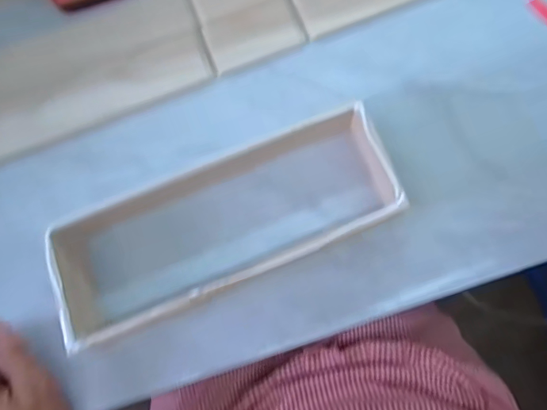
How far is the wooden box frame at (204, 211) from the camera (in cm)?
38.9
